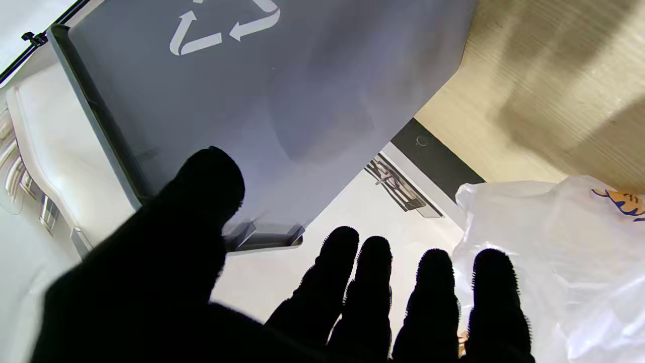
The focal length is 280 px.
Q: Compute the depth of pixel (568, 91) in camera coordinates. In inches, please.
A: 6.6 in
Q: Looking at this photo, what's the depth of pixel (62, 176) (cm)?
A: 59.6 cm
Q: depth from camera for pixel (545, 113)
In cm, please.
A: 19.5 cm
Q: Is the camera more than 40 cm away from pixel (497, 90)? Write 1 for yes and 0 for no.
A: 0
